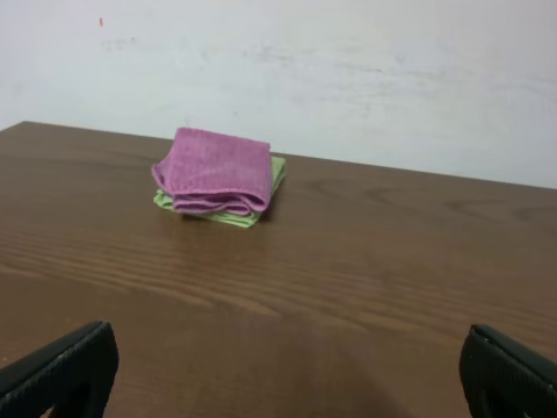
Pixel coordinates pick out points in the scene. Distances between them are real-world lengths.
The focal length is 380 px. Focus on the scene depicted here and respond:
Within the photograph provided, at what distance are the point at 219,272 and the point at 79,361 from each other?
290mm

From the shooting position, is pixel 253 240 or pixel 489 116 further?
pixel 489 116

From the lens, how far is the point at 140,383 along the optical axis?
264 mm

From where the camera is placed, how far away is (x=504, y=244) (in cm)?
44.0

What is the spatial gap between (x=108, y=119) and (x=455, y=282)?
626mm

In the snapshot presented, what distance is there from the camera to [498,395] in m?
0.079

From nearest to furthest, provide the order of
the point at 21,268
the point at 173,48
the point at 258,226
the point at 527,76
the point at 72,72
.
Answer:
the point at 21,268
the point at 258,226
the point at 527,76
the point at 173,48
the point at 72,72

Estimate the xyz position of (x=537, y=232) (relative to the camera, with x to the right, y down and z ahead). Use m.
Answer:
(0.328, 0.030, 0.466)

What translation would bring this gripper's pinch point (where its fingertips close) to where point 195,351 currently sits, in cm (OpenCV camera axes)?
(-6.5, 7.5, 19.4)

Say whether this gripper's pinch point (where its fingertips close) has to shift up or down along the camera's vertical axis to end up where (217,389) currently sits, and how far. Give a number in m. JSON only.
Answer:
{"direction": "down", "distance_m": 0.093}

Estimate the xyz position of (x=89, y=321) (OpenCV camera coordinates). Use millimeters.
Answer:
(-153, 91, 307)

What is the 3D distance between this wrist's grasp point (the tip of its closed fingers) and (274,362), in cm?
20.7

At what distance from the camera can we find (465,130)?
588 mm

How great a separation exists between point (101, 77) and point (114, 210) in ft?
1.064

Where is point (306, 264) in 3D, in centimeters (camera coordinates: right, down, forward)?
(2.9, 5.7, 38.7)

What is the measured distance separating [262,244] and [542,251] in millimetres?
329

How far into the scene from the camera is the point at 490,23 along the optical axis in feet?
1.696

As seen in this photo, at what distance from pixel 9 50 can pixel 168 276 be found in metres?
0.578

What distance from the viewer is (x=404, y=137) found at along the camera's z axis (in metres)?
0.612

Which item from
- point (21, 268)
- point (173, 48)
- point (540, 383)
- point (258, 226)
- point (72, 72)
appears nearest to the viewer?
point (540, 383)

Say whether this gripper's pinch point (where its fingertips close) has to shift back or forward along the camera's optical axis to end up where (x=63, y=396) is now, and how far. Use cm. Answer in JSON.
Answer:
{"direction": "back", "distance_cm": 1.9}

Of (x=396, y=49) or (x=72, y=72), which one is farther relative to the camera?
(x=72, y=72)

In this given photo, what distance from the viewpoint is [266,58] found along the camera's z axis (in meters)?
0.597

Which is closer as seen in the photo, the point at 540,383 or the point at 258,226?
the point at 540,383

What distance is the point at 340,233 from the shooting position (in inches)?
17.30

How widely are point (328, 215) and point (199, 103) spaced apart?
327mm

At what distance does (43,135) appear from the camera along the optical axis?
2.107 ft
